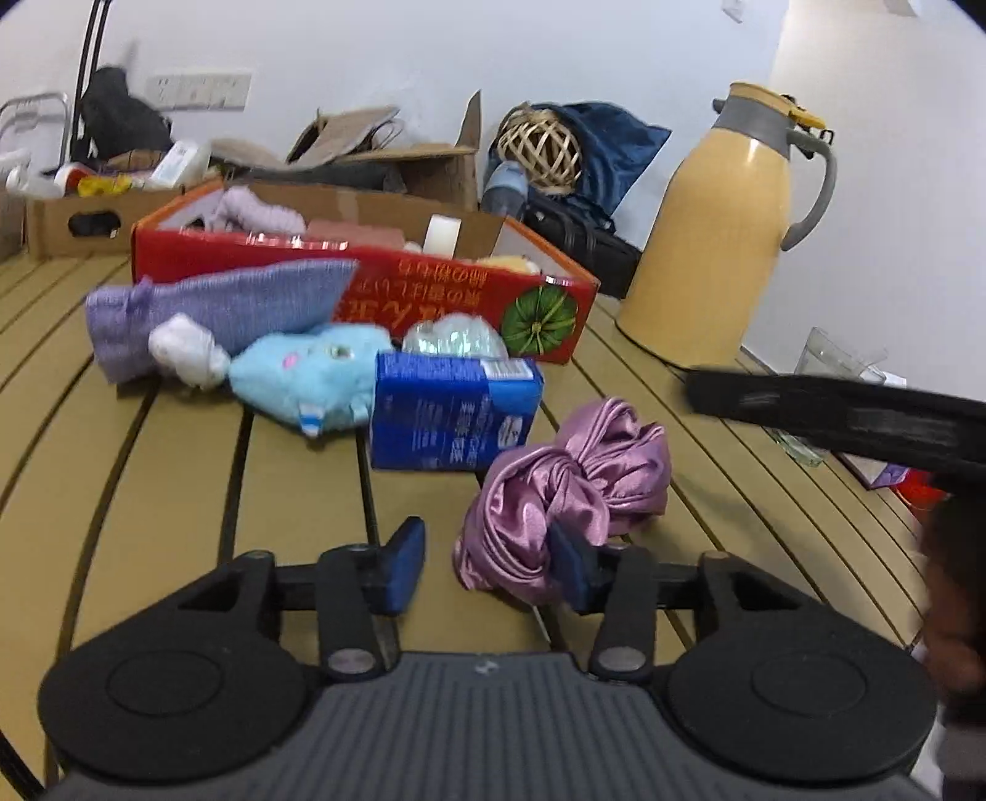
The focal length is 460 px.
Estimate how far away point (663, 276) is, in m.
0.421
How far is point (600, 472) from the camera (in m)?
0.180
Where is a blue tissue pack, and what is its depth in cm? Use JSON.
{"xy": [443, 413], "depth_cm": 20.0}
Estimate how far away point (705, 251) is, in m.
0.384
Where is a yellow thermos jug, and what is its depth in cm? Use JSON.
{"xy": [720, 231], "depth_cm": 36.9}
